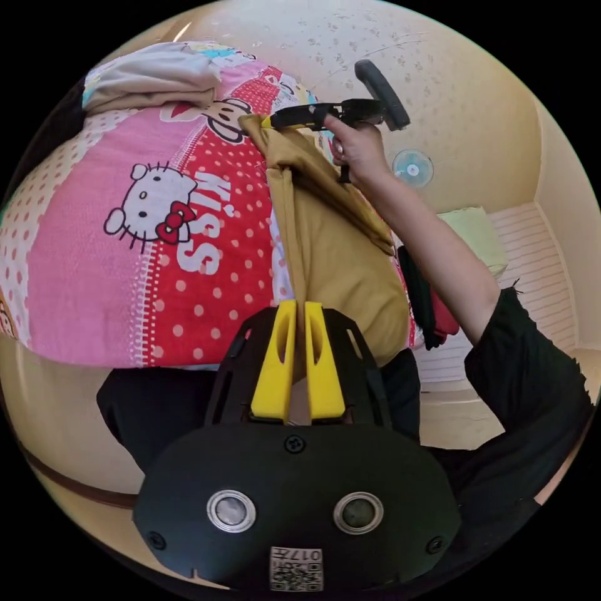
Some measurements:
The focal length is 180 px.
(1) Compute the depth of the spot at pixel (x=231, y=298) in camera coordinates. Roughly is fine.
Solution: 0.14 meters
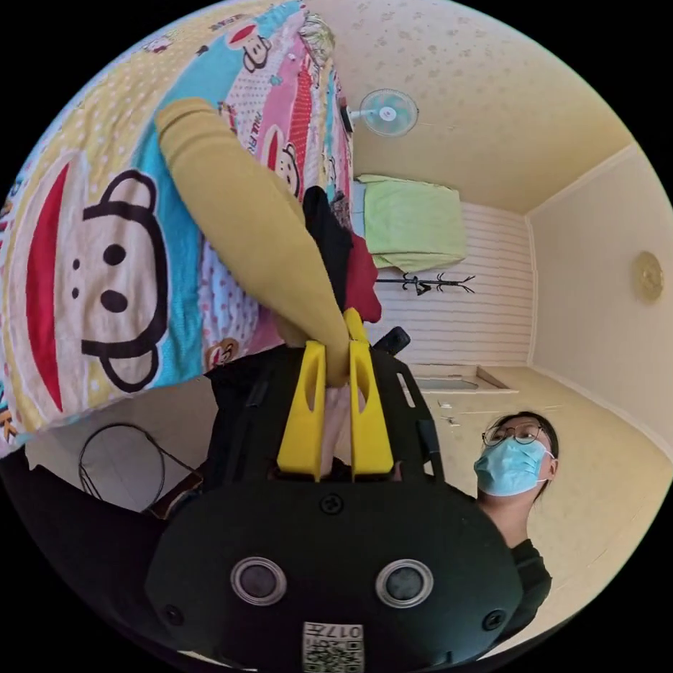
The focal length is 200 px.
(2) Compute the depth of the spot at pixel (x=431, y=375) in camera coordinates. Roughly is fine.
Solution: 2.51 meters
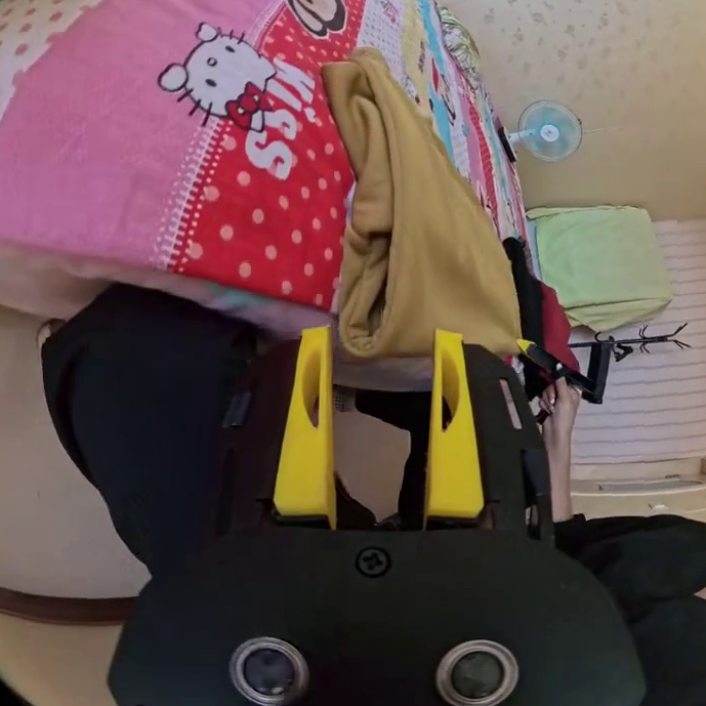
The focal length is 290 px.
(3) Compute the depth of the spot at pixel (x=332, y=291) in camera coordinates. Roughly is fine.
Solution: 0.20 meters
